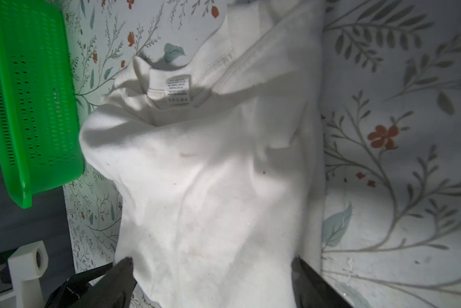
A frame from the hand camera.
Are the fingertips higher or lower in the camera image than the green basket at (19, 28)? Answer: Lower
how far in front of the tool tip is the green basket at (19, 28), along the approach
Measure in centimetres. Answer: Roughly 28.8 cm
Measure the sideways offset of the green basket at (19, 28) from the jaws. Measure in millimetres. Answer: 295 mm to the left
